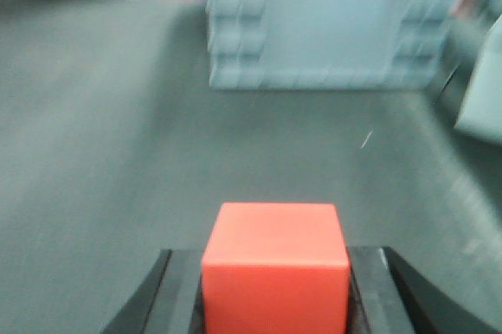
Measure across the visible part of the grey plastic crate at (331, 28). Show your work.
Physical size ≈ 38.4 cm
Endpoints: (209, 28), (447, 28)
Size in the image = 447 - 209 = 238 px
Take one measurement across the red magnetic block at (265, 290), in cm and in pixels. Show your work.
Physical size ≈ 3.3 cm
Endpoints: (202, 290), (347, 292)
Size in the image = √((347 - 202)² + (292 - 290)²) = 145 px
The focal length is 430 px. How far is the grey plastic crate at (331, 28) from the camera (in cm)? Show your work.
Depth = focal length · physical size / size in the image = 430 · 38.4 / 238 = 69.4 cm
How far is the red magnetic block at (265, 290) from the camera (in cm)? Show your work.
Depth = focal length · physical size / size in the image = 430 · 3.3 / 145 = 9.8 cm
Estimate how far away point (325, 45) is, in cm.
71.0
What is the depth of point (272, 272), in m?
0.095
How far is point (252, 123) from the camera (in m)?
0.632
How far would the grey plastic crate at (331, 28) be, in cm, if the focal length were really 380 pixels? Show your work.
Depth = focal length · physical size / size in the image = 380 · 38.4 / 238 = 61.3 cm
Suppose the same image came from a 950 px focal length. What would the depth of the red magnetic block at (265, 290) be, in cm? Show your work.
Depth = focal length · physical size / size in the image = 950 · 3.3 / 145 = 21.6 cm
